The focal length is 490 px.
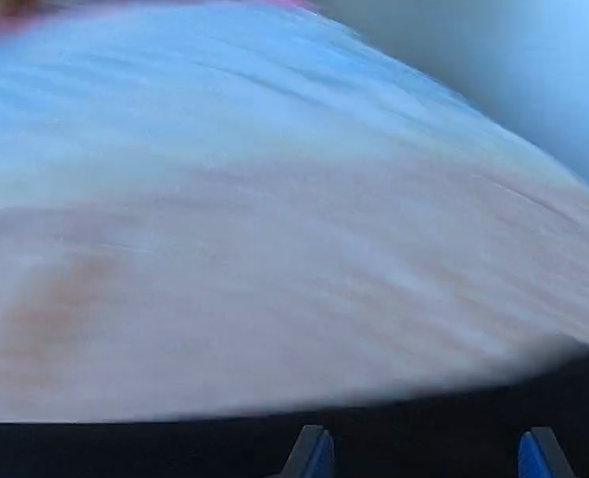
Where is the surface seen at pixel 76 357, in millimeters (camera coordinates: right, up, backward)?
(-109, -52, -214)

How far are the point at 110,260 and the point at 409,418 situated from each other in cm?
19.4

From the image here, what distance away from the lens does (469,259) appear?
290mm

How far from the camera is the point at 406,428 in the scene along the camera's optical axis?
0.603 feet

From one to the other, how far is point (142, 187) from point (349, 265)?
17.8 cm

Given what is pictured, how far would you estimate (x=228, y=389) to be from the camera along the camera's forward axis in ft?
0.657

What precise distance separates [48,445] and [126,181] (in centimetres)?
23.6

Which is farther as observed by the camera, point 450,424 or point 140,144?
point 140,144

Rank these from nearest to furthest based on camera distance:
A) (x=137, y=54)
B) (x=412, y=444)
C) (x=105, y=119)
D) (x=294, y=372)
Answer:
1. (x=412, y=444)
2. (x=294, y=372)
3. (x=105, y=119)
4. (x=137, y=54)

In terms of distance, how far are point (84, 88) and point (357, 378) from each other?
1.820 ft

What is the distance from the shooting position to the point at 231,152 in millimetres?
402

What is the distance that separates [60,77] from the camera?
634 millimetres

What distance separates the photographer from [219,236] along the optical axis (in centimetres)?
29.9

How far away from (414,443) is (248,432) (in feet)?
0.221

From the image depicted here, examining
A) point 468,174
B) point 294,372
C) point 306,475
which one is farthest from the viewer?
point 468,174

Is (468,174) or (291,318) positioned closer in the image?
(291,318)

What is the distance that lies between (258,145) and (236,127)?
0.159 ft

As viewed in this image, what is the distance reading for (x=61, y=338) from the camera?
225 mm

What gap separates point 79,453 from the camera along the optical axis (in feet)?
0.542

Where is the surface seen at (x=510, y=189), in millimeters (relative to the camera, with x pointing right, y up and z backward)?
(181, 47, -383)

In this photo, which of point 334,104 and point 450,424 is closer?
point 450,424

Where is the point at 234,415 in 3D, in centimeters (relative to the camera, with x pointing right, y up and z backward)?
(-2.7, -7.0, -18.6)

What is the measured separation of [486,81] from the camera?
162.6 centimetres
